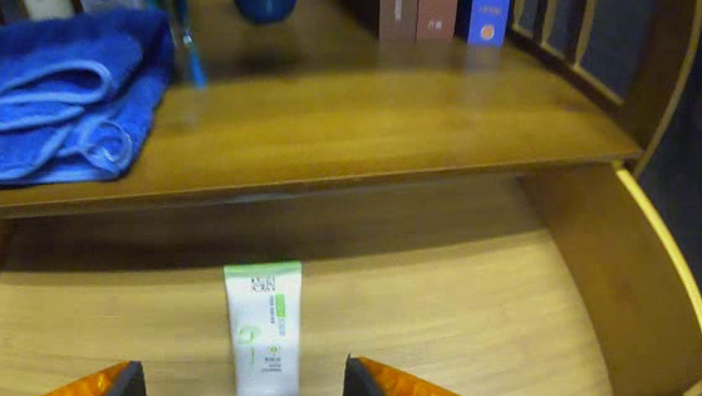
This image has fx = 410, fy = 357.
<question>distance the white-and-green plastic tube at x=263, y=343 and point x=14, y=159
Measure in inches. Leave out the unit.</question>
<answer>7.8</answer>
<question>So how far away from us is the white-and-green plastic tube at x=263, y=343 in this picture (inches)? Leave out the unit.</question>
<answer>9.6</answer>
<question>From the camera's point of view, which is nearer: point x=14, y=159 or point x=281, y=258?</question>
<answer>point x=14, y=159</answer>
<question>What's the distance to point x=582, y=273 from the camera position (inches)? Leave out the unit.</question>
<answer>11.8</answer>
<question>What's the 3D distance point x=24, y=361 to point x=435, y=84 (inches)? Leave out the unit.</question>
<answer>15.0</answer>
